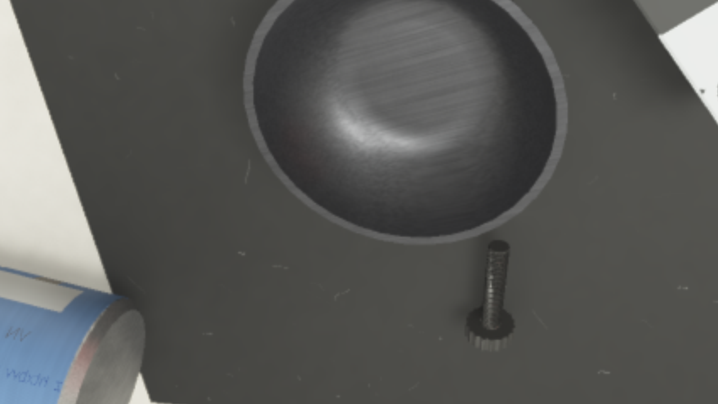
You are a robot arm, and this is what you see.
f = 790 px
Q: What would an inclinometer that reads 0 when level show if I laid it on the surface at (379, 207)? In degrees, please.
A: 64
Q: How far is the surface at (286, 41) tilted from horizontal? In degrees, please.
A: 59
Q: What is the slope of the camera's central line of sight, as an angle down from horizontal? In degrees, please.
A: 51
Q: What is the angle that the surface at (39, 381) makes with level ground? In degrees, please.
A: 49
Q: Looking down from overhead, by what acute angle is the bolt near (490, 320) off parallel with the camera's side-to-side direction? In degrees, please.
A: 89
